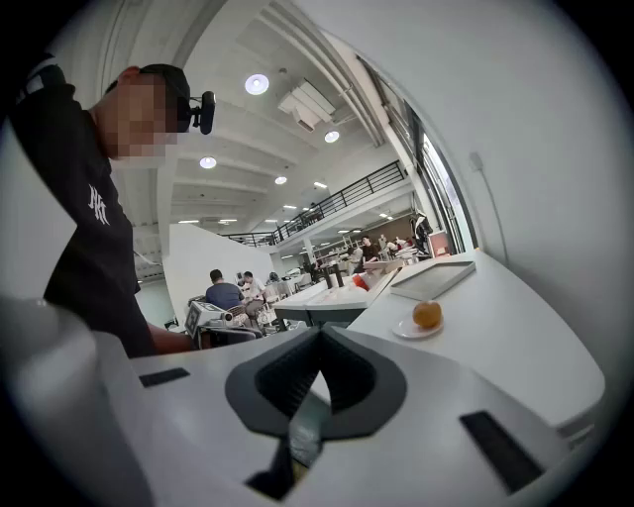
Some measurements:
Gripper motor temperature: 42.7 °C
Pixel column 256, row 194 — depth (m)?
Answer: About 6.09 m
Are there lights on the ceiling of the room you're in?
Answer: Yes, several lights are lit on the ceiling.
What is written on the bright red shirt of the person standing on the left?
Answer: The shirt of the person on the left is black, not red, and it has a white interlocking-letter logo on it.
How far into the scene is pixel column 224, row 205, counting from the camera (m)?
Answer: About 5.70 m
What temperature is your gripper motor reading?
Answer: My gripper motor is reading 42.7 °C.
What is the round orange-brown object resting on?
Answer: It is resting on a small white plate on the white table.
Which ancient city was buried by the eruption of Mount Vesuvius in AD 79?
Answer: Pompeii
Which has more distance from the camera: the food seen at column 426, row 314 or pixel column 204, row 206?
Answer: Pixel column 204, row 206
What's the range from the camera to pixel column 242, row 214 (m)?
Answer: About 6.41 m
